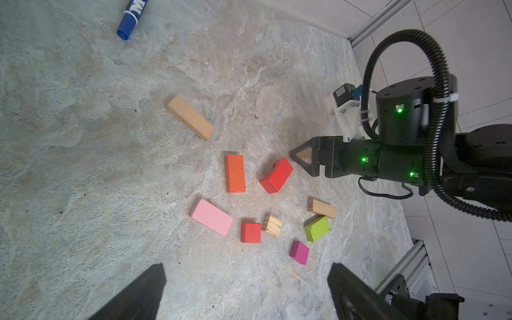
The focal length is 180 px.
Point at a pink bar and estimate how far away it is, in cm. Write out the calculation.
Pixel: (207, 214)
Edge pixels: (195, 207), (230, 227)
Apparent size = √((230 − 195)² + (227 − 207)²) = 40 px
Actual size ≈ 6.1 cm
Depth = focal length × actual size ÷ apparent size = 180 × 6.1 ÷ 40 = 27.4 cm
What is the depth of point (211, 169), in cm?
29.8
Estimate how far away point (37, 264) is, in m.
0.18
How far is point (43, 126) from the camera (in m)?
0.21
